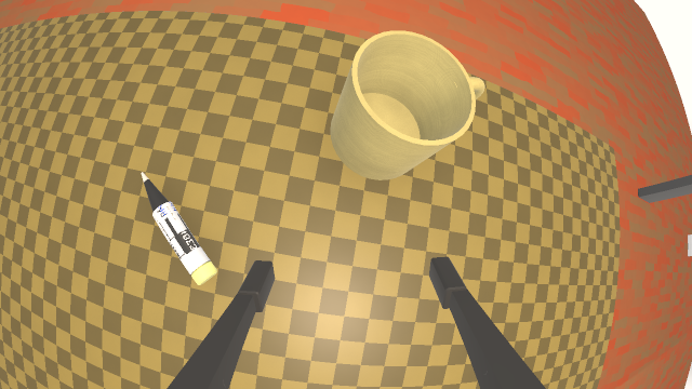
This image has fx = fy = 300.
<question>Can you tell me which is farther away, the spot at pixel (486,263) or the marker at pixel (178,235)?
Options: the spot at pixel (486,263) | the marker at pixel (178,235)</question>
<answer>the spot at pixel (486,263)</answer>
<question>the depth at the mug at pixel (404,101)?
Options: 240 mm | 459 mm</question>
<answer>240 mm</answer>
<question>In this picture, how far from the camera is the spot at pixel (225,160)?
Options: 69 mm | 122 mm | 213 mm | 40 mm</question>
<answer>213 mm</answer>
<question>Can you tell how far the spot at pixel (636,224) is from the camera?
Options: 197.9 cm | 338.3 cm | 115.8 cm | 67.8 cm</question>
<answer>115.8 cm</answer>
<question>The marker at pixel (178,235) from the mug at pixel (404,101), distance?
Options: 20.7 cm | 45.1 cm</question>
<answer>20.7 cm</answer>
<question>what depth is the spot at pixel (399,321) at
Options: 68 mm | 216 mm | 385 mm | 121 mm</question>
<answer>216 mm</answer>
